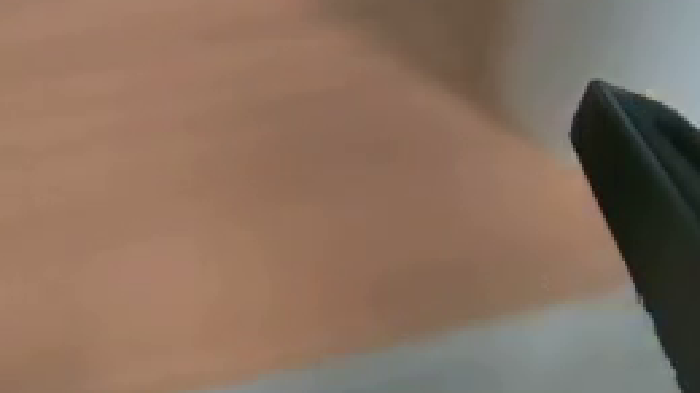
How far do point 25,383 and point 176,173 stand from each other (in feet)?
0.499

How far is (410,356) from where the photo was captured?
0.435 m

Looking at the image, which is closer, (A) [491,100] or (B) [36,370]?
(B) [36,370]

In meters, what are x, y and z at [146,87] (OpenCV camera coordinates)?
(-0.130, -0.070, 0.542)

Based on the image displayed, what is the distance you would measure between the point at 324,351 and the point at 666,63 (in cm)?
21.6

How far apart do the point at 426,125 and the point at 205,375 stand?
213 mm

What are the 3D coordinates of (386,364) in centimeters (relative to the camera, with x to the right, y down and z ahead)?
(1.6, 8.0, 43.2)

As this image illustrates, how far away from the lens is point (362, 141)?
20.52 inches

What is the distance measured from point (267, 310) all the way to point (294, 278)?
0.024 meters

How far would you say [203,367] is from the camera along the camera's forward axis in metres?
0.407

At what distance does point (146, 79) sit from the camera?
0.546 meters

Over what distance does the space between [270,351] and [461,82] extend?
233 mm

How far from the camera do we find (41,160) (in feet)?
1.608

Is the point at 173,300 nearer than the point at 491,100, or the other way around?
the point at 173,300

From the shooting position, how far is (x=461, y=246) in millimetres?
472

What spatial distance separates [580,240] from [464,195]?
63mm

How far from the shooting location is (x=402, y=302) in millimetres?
443

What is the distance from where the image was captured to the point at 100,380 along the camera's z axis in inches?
15.61

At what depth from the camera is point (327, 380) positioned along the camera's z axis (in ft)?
1.398

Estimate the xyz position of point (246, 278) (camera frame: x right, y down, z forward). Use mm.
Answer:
(-54, 42, 445)
